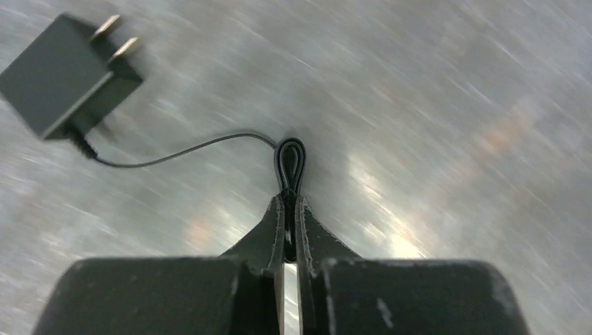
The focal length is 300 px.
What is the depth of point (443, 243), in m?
0.159
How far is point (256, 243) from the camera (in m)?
0.087
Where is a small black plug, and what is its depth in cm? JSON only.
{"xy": [70, 77], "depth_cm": 13.4}
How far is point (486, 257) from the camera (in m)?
0.159
